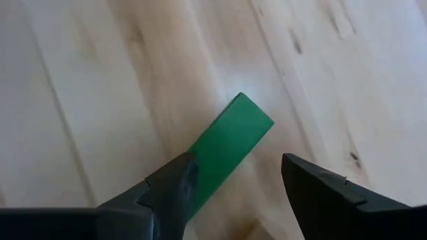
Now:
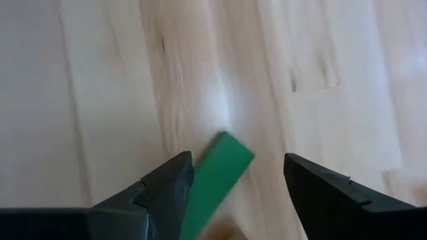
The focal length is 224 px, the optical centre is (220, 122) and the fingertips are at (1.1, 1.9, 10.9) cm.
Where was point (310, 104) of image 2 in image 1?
[322, 63]
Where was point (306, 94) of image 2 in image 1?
[314, 53]
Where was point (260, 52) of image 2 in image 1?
[250, 18]
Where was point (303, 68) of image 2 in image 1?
[306, 25]
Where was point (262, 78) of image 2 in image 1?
[257, 46]
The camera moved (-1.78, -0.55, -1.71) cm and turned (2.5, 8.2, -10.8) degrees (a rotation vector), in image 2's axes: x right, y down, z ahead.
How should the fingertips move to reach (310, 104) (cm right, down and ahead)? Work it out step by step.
In image 1: (322, 63)
Lens distortion: small
With the camera's turn undone = (322, 63) rotated by (-2.5, -8.2, 10.8) degrees = (293, 92)
Shift in x = 293 − 310 = -17 px
Pixels from centre = 293 − 220 = 73 px
Depth = (focal length × move right − pixels from centre × move ahead) ÷ shift = (224 × (-1.78) − 73 × (-1.71)) ÷ (-17) = (-398.72 − (-124.83)) ÷ (-17) = -273.89 ÷ (-17) = 16.1 cm
Right of the camera = (x − centre x) × depth ÷ focal length = (310 − 220) × 16.1 ÷ 224 = 6.5 cm
Down from the camera = (y − centre y) × depth ÷ focal length = (104 − 122) × 16.1 ÷ 224 = -1.3 cm
Offset = (right, down, depth) − fingertips = (6.5, -1.3, 16.1) − (1.1, 1.9, 10.9) = (5.4, -3.2, 5.2) cm
Between the fingers? no
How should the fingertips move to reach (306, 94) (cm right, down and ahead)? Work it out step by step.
In image 1: (314, 53)
Lens distortion: small
With the camera's turn undone = (314, 53) rotated by (-2.5, -8.2, 10.8) degrees = (287, 81)
Shift in x = 287 − 306 = -19 px
Pixels from centre = 287 − 220 = 67 px
Depth = (focal length × move right − pixels from centre × move ahead) ÷ shift = (224 × (-1.78) − 67 × (-1.71)) ÷ (-19) = (-398.72 − (-114.57)) ÷ (-19) = -284.15 ÷ (-19) = 15.0 cm
Right of the camera = (x − centre x) × depth ÷ focal length = (306 − 220) × 15.0 ÷ 224 = 5.8 cm
Down from the camera = (y − centre y) × depth ÷ focal length = (94 − 122) × 15.0 ÷ 224 = -1.9 cm
Offset = (right, down, depth) − fingertips = (5.8, -1.9, 15.0) − (1.1, 1.9, 10.9) = (4.7, -3.8, 4.1) cm
Between the fingers? no
